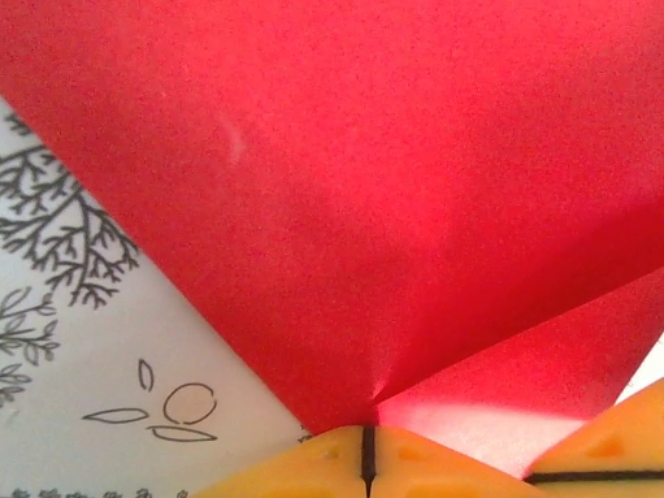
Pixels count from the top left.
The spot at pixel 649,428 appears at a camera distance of 7.4 centimeters.
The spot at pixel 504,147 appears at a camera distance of 8.4 centimeters.
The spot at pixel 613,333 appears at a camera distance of 11.6 centimeters.
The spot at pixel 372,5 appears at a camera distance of 6.6 centimeters.
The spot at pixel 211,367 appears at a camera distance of 7.3 centimeters.
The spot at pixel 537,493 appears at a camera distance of 6.3 centimeters.
